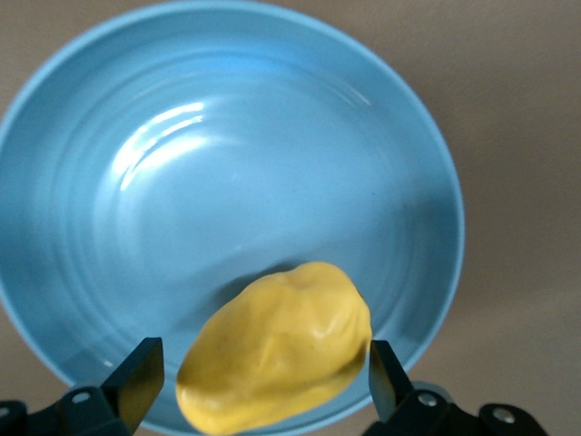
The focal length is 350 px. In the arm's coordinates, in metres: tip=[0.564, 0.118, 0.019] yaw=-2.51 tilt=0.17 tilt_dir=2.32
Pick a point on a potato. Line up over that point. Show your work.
Potato: pixel (276, 349)
Where the gripper would land: (269, 347)
Error right in the picture ~ 0.004 m
Error up in the picture ~ 0.019 m
Picture right, in the arm's axes = (cos(yaw), sin(yaw)) = (cos(-2.51), sin(-2.51)) = (-0.807, -0.590)
Picture up, in the arm's axes = (-sin(yaw), cos(yaw)) = (0.590, -0.807)
Move = error right * picture right + error up * picture up = 0.004 * (-0.807, -0.590) + 0.019 * (0.590, -0.807) = (0.008, -0.018) m
New position = tip + move = (0.564, 0.118) + (0.008, -0.018) = (0.572, 0.100) m
Distance to move = sqrt(0.008**2 + (-0.018)**2) = 0.01970 m
Lined up to begin with (within 0.02 m)? 0.01970 < 0.02, so yes
